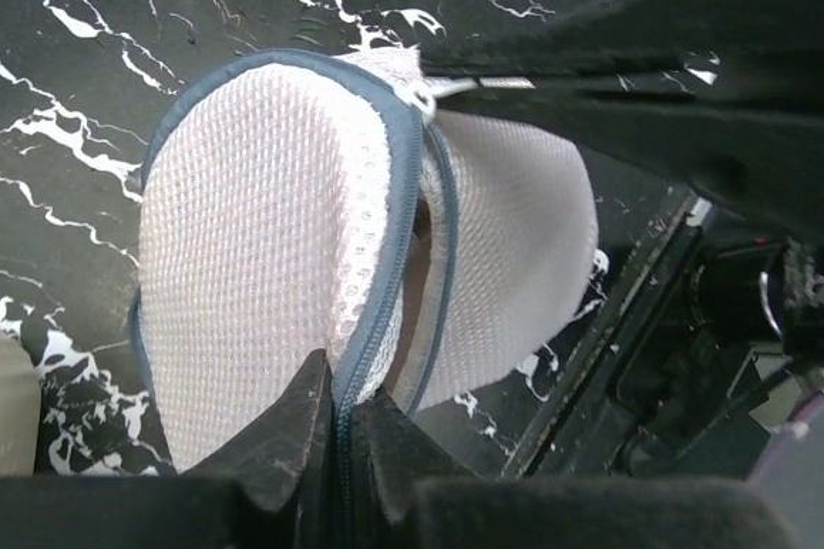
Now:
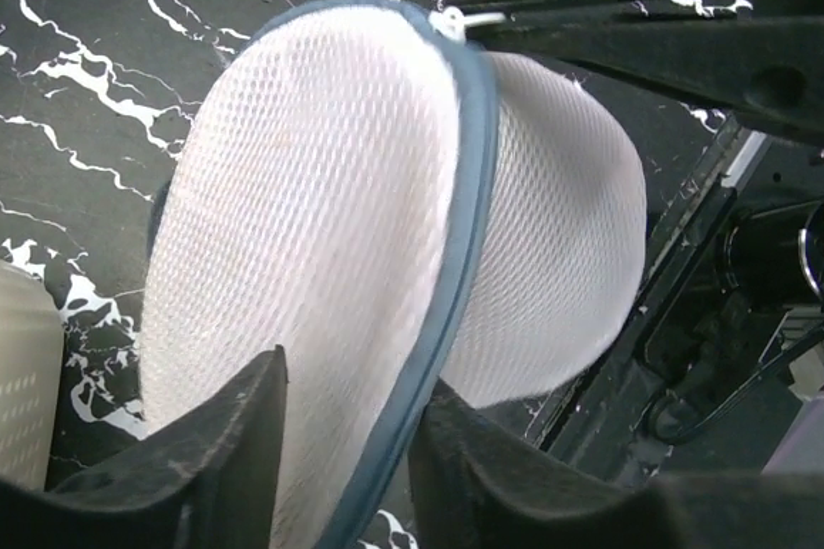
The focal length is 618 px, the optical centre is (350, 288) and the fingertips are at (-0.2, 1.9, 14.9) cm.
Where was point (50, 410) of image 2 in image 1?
[28, 467]
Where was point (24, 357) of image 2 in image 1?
[2, 417]
